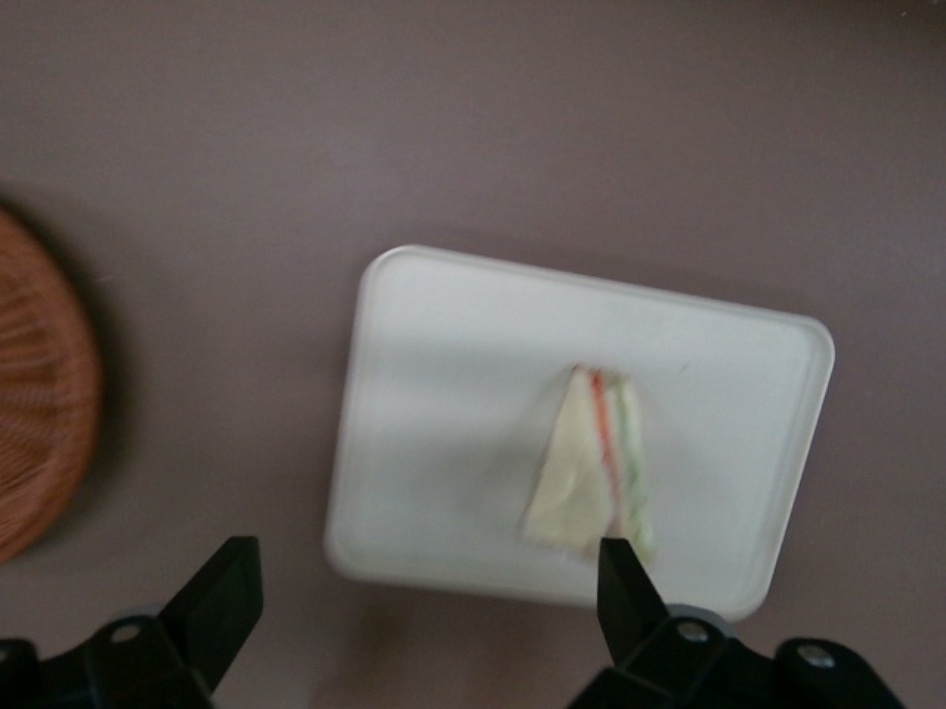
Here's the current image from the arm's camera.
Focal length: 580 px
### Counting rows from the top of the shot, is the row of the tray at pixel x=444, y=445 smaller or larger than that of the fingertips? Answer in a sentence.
The row number is smaller for the tray at pixel x=444, y=445.

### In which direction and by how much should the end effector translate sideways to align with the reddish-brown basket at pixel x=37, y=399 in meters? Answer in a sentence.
To be in line with the reddish-brown basket at pixel x=37, y=399, the fingertips should slide 0.306 m left.

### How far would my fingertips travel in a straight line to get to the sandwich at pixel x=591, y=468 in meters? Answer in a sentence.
The distance from the fingertips to the sandwich at pixel x=591, y=468 is 0.276 m.

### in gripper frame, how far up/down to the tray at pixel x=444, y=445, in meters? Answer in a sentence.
The up/down offset of the tray at pixel x=444, y=445 from the tool axis, in the gripper's frame, is 0.061 m down.

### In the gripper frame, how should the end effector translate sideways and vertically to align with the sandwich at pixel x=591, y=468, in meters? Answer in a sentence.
To line the gripper up with the sandwich at pixel x=591, y=468 in its own frame, it should move 0.098 m right and 0.068 m down.

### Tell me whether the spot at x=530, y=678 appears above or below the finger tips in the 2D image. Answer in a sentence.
In the 2D image, the spot at x=530, y=678 is below the finger tips.

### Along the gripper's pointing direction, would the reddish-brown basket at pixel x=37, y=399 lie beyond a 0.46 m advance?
No.

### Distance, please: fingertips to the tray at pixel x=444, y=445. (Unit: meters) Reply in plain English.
Distance from the fingertips to the tray at pixel x=444, y=445: 0.290 m.

